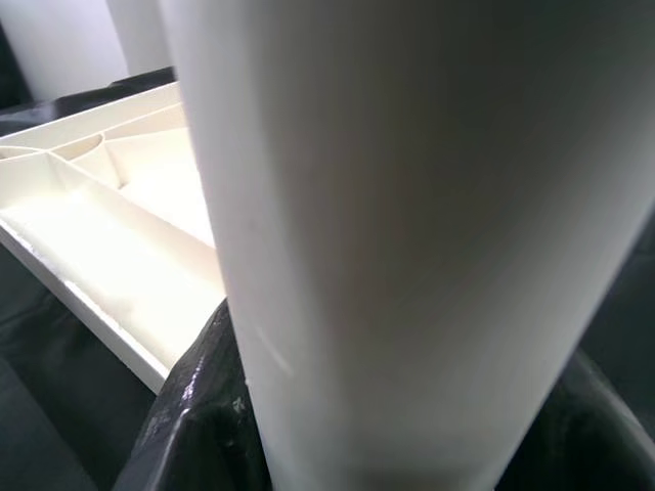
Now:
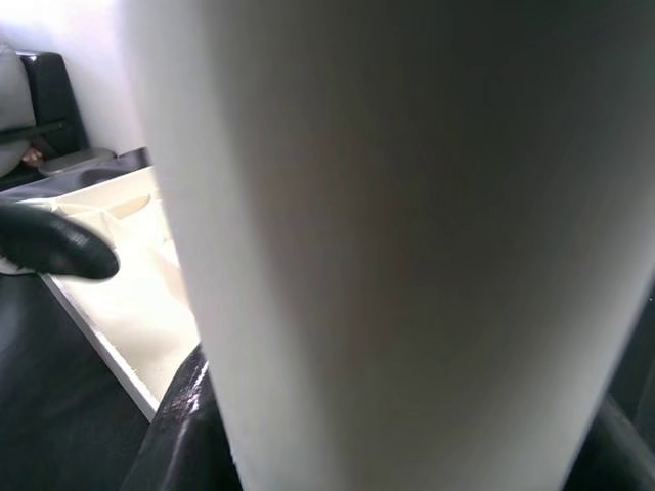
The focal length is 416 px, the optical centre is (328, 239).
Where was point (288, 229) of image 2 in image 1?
out of view
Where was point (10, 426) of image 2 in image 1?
out of view
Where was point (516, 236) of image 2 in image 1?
out of view
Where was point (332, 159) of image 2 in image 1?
out of view
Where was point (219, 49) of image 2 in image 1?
out of view
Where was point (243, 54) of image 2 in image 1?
out of view
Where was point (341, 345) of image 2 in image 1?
out of view
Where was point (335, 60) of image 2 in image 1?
out of view
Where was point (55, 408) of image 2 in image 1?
out of view
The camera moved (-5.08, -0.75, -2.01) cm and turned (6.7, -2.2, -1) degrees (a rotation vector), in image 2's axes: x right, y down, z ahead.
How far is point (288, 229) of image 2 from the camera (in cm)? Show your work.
In image 1: out of view, so can't triangulate
Depth ≈ 4.9 cm
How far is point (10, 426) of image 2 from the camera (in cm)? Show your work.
In image 1: out of view, so can't triangulate
Depth ≈ 19.5 cm
